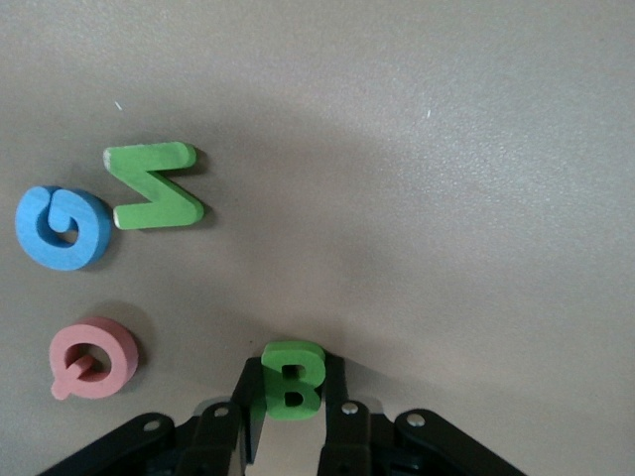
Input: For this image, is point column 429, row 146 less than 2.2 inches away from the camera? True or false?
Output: False
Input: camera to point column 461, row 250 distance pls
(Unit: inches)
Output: I'd estimate 5.7 inches.
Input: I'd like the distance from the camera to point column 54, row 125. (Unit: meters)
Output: 0.140 meters, roughly.
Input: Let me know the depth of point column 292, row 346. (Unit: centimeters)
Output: Looks like 14.9 centimeters.
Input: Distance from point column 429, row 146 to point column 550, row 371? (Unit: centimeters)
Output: About 10.4 centimeters.
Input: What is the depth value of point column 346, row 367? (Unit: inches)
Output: Approximately 6.2 inches.
